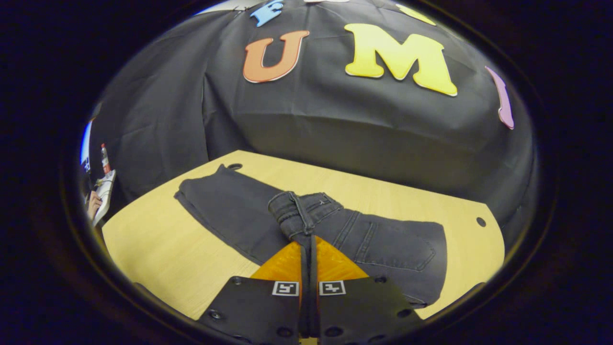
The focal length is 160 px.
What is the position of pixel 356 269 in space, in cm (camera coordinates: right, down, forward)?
(3.4, 7.1, 8.3)

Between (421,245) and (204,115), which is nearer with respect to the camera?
(421,245)

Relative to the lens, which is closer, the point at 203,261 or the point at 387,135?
the point at 203,261

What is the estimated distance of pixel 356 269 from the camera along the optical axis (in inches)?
3.22

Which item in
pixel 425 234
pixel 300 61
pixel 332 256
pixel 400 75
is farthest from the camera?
pixel 300 61

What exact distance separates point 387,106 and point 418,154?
180 mm

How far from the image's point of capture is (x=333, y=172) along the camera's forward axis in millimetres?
491

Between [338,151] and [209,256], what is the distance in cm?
45.7

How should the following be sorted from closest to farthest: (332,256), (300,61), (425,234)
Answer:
(332,256) < (425,234) < (300,61)

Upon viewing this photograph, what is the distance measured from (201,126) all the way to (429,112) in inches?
33.49

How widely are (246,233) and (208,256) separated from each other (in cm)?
8.2

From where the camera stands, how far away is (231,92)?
0.458m

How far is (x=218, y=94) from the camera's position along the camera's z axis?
0.455m

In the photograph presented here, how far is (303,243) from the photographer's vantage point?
0.127m

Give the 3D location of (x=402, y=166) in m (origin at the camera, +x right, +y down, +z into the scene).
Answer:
(0.291, -0.034, 0.404)

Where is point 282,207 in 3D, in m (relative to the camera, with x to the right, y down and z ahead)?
(-0.029, 0.041, 0.174)

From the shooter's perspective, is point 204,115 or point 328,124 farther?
point 204,115

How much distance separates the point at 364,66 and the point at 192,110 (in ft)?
2.163

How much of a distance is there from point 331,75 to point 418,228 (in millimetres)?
490

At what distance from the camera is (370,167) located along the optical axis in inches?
17.92

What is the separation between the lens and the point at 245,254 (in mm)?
184

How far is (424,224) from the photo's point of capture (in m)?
0.230

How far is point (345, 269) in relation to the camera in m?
0.083
